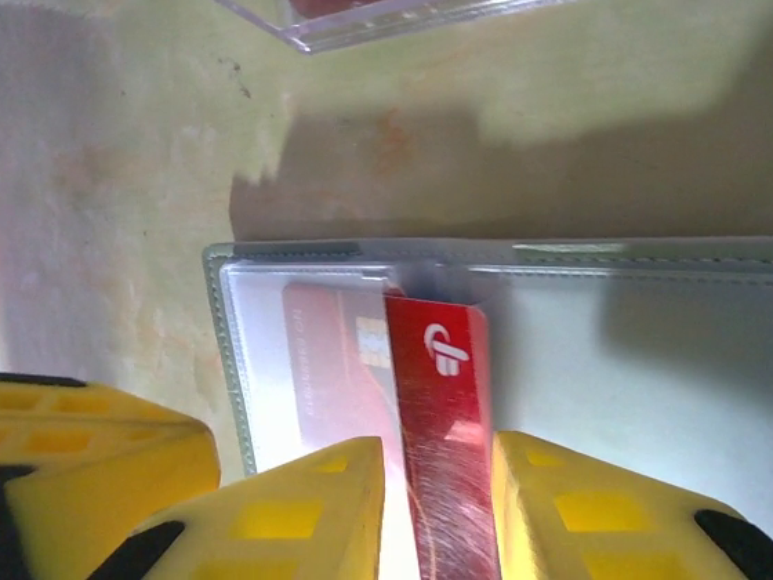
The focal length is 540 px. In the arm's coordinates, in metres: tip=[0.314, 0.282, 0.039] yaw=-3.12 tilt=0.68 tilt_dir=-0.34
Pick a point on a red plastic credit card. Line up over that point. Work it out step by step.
Red plastic credit card: at (442, 401)
Going straight down, the gripper lands at: (477, 428)
Error right in the image ≈ -0.008 m
Error up in the image ≈ 0.003 m
Image right, in the arm's axes = (cos(yaw), sin(yaw)) = (cos(-3.12), sin(-3.12)) = (-1.000, -0.022)
Image up, in the arm's axes = (-sin(yaw), cos(yaw)) = (0.022, -1.000)
Move = error right * image right + error up * image up = -0.008 * (-1.000, -0.022) + 0.003 * (0.022, -1.000) = (0.008, -0.003) m
New position = tip + move = (0.314, 0.282) + (0.008, -0.003) = (0.322, 0.279) m
Length of the move = sqrt(0.008^2 + (-0.003)^2) = 0.009 m
Already lined up (within 0.02 m)? 0.009 < 0.02, so yes
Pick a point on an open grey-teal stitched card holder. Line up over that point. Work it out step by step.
Open grey-teal stitched card holder: at (645, 387)
Going straight down, the gripper lands at: (477, 428)
Error right in the image ≈ 0.028 m
Error up in the image ≈ 0.012 m
Image right, in the arm's axes = (cos(yaw), sin(yaw)) = (cos(-3.12), sin(-3.12)) = (-1.000, -0.022)
Image up, in the arm's axes = (-sin(yaw), cos(yaw)) = (0.022, -1.000)
Move = error right * image right + error up * image up = 0.028 * (-1.000, -0.022) + 0.012 * (0.022, -1.000) = (-0.028, -0.013) m
New position = tip + move = (0.314, 0.282) + (-0.028, -0.013) = (0.286, 0.269) m
Length of the move = sqrt((-0.028)^2 + (-0.013)^2) = 0.031 m
Already lined up (within 0.02 m)? 0.031 >= 0.02, so no
